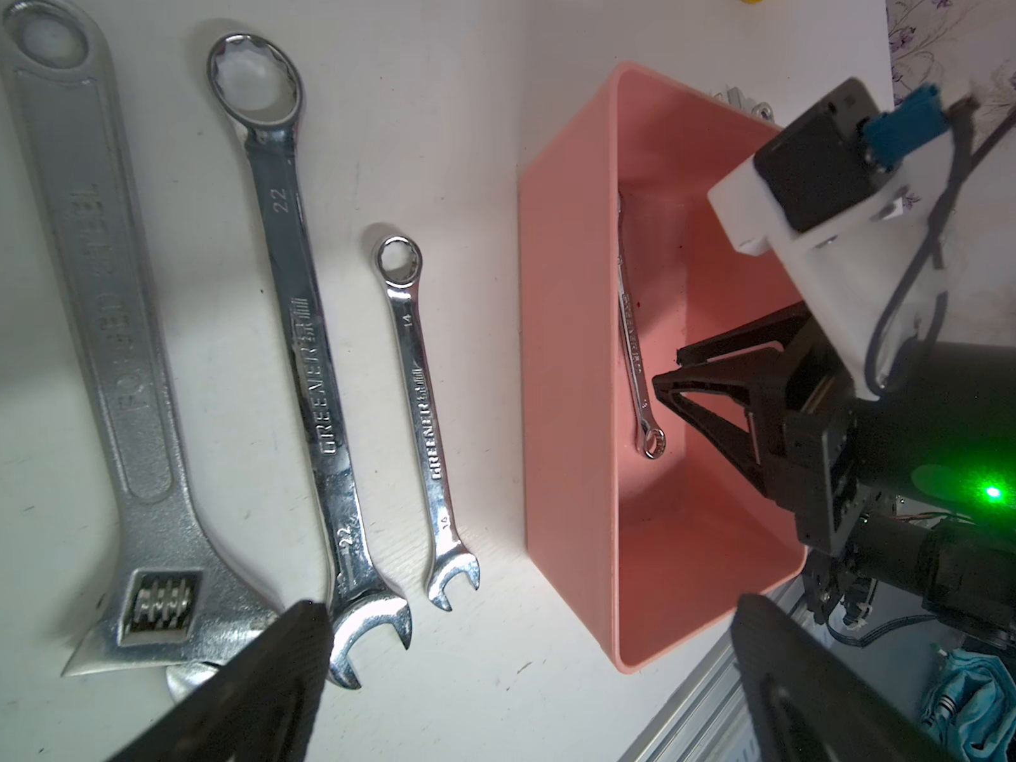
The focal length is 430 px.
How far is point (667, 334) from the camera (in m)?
0.298
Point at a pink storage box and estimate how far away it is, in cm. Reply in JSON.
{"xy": [650, 538], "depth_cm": 28.0}
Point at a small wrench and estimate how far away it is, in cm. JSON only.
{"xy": [650, 437], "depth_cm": 29.0}
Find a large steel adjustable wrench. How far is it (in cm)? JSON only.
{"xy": [184, 612], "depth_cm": 15.8}
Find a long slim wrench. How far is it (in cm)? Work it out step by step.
Position in the image: (455, 559)
Edges: (398, 235), (452, 576)
Span in pixels = √((452 − 398)² + (576 − 235)²) = 345 px
Physical span ≈ 16.1 cm
Depth = focal length × physical span ÷ span in pixels = 430 × 16.1 ÷ 345 = 20.1 cm
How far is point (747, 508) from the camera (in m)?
0.275
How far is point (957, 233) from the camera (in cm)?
56.3
